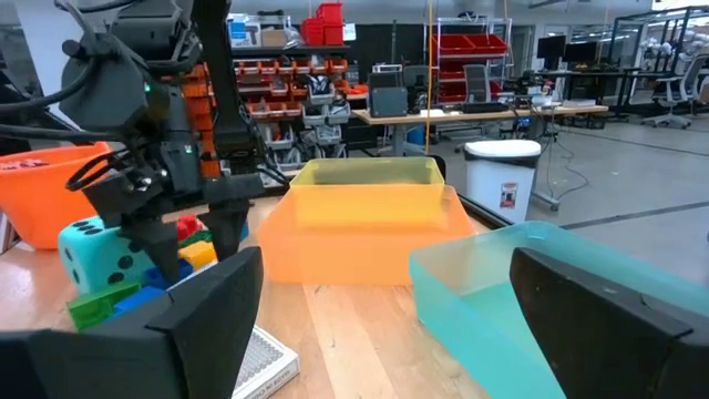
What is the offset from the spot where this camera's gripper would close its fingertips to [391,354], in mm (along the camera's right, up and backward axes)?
(20, -114, -205)

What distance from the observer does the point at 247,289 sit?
0.092 meters

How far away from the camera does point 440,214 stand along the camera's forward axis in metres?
0.556

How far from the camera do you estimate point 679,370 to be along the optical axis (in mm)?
58

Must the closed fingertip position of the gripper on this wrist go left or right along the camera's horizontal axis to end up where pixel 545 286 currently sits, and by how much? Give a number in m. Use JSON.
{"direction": "right", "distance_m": 0.037}

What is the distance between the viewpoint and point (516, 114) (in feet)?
7.909

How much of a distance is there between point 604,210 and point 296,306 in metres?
2.994

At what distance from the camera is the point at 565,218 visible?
2578mm

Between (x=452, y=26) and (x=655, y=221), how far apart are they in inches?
135.47

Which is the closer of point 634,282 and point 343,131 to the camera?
point 634,282

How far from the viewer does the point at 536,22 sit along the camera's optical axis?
4.771 m

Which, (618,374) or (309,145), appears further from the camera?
(309,145)

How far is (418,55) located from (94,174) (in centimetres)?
469.9

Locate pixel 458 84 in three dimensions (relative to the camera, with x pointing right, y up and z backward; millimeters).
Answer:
(1194, 1379, -4206)

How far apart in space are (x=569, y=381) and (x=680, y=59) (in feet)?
21.458

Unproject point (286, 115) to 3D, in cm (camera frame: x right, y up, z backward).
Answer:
(-43.3, 53.5, -222.3)

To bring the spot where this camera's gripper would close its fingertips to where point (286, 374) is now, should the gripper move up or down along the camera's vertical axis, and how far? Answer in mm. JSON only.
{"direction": "down", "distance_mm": 118}

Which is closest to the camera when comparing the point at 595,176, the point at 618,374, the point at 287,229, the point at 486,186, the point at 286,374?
the point at 618,374

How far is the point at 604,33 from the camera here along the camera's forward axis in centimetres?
474.9

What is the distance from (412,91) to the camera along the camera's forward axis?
2.512 metres

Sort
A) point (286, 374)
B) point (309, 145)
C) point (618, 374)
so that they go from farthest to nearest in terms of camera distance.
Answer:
point (309, 145) > point (286, 374) > point (618, 374)

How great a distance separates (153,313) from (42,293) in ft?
1.634

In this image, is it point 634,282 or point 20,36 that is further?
point 20,36

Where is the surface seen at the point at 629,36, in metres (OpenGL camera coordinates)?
(3.662, 2.228, -4.768)

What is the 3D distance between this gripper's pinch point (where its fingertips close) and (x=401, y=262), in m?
0.296

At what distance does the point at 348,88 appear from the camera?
2.309 metres

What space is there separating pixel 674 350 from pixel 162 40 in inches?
15.78
